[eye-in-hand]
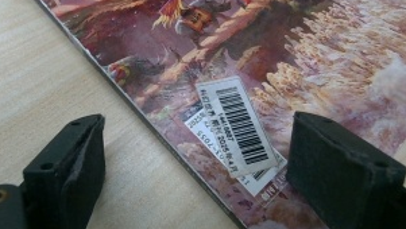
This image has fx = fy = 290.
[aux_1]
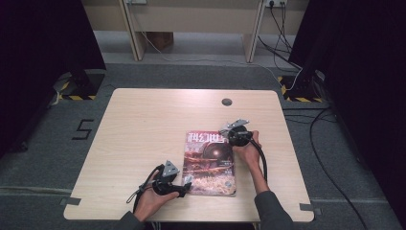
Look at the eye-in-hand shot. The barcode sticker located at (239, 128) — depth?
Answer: 11.2 centimeters or so.
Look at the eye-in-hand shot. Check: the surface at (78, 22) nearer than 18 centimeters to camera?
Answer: Yes
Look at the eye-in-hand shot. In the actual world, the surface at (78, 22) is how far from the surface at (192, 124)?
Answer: roughly 6.9 centimeters
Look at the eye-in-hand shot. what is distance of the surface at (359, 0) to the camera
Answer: About 15.8 centimeters.
